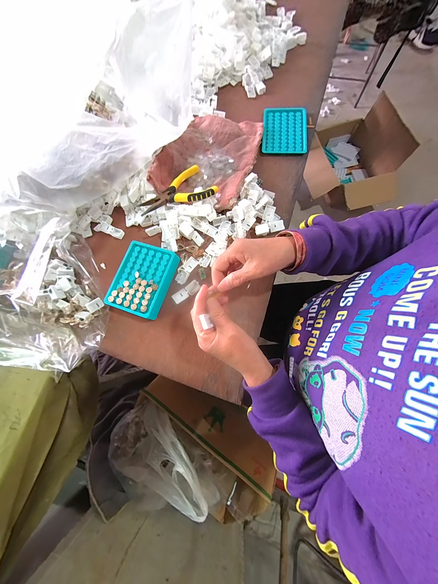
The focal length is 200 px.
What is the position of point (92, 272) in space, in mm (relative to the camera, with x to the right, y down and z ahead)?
(-266, -42, 413)

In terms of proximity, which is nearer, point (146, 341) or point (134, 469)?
point (146, 341)

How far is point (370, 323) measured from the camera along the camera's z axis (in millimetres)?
208

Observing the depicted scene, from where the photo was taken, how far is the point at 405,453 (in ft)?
0.46

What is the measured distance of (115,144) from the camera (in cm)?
31.5

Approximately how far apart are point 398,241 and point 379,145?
4.108 feet

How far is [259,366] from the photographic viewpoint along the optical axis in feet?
0.86

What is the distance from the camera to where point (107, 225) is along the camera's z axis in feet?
1.41

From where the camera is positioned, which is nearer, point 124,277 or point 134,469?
point 124,277

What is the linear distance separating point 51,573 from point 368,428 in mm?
737

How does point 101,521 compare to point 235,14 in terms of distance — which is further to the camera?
point 101,521

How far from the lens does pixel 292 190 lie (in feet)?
1.36

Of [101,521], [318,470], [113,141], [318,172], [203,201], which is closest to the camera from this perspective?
[318,470]

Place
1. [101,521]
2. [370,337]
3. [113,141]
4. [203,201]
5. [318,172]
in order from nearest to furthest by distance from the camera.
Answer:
[370,337]
[113,141]
[203,201]
[101,521]
[318,172]

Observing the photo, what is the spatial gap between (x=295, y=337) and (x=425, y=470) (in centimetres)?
23.0

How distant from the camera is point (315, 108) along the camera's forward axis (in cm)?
46.8

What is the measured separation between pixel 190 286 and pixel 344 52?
2.25 meters

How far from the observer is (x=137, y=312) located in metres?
0.35

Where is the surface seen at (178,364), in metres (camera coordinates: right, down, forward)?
(-0.071, 0.129, 0.351)

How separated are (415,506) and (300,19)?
96.3cm

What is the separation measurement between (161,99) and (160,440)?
2.224 feet

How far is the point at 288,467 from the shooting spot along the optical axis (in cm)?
25.2

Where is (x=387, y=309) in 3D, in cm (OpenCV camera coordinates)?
(17.0, 1.7, 19.9)
